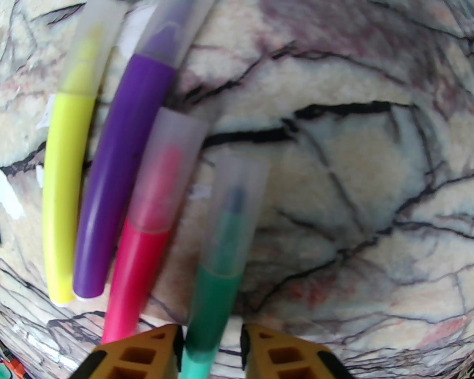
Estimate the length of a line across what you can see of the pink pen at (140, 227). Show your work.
Real size ≈ 1.5 cm
Endpoints: (124, 222), (168, 237)
Apparent size = √((168 - 124)² + (237 - 222)²) = 46 px
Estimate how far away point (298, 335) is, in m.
0.092
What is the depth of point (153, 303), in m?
0.097
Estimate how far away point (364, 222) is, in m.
0.075
